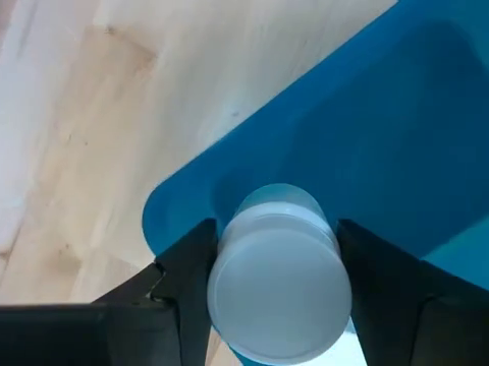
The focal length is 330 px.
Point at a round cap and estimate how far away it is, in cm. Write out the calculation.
Position in the image: (279, 288)
Endpoints: (208, 295), (350, 295)
Span in pixels = 350 − 208 = 142 px
Real span ≈ 3.4 cm
Distance = focal length × real span / span in pixels = 330 × 3.4 / 142 = 7.9 cm
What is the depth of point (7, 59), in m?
0.191
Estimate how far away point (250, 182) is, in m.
0.185
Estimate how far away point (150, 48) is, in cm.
18.4
